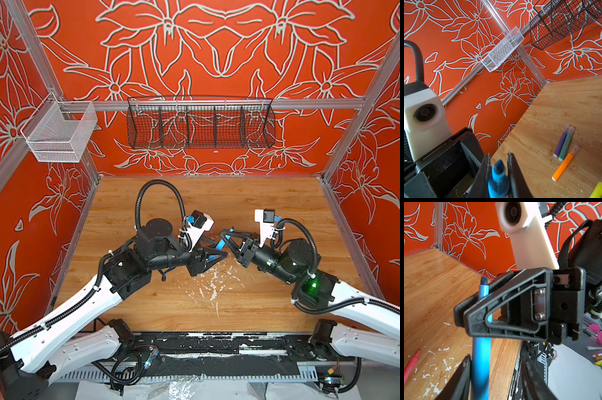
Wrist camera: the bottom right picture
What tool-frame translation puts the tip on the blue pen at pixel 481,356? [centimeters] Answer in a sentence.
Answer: Move 0.9 centimetres to the left, 1.6 centimetres up and 0.7 centimetres back.
